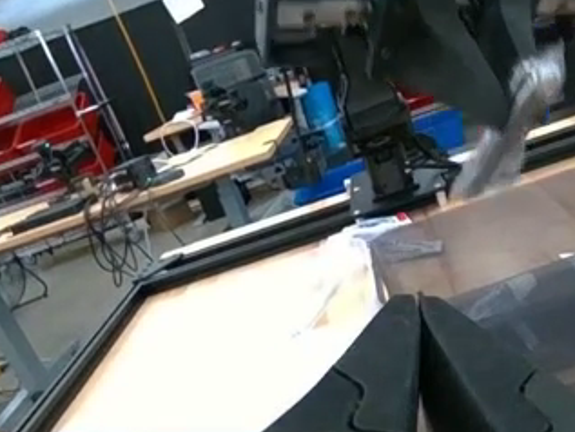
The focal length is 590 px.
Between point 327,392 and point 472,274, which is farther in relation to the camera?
point 472,274

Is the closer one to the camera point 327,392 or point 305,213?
point 327,392

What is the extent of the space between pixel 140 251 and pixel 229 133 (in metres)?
0.949

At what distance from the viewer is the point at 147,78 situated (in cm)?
456.8

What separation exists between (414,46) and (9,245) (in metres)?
2.321

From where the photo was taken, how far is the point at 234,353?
1.847ft

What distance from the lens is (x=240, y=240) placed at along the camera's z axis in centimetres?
84.9

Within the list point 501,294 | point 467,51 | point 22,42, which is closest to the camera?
point 467,51

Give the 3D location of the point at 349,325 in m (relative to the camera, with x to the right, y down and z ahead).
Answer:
(0.056, 0.098, 0.522)

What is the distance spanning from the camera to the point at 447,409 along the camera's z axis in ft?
0.261

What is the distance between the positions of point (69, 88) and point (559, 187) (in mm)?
4621

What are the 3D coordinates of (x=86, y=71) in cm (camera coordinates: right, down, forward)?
(-146.1, -106.1, 457.3)

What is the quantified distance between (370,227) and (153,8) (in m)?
4.198

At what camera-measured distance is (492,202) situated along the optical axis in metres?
0.446

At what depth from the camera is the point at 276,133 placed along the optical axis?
2383 millimetres

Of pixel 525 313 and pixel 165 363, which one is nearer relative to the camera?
pixel 525 313

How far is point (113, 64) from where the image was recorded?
460.3 centimetres

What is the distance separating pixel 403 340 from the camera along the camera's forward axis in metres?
0.083

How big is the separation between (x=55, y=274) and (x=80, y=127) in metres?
1.129

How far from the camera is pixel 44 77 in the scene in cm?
467.8

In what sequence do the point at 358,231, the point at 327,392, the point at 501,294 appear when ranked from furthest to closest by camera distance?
the point at 358,231
the point at 501,294
the point at 327,392

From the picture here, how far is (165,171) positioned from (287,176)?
494mm

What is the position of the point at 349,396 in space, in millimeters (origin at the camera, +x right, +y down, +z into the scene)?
(7, 21, 67)
